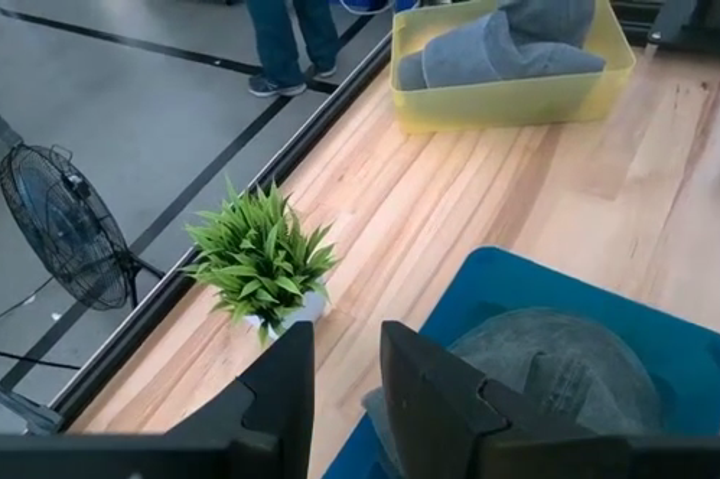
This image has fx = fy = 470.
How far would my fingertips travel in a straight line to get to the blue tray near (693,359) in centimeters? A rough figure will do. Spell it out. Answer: thirty-five centimetres
